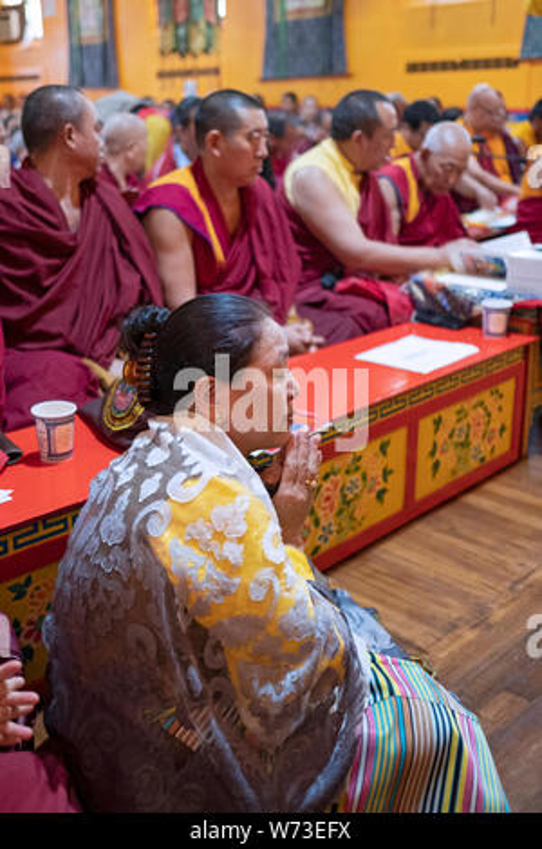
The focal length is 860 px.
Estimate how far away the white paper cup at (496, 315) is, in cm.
297.9
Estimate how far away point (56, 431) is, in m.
1.955
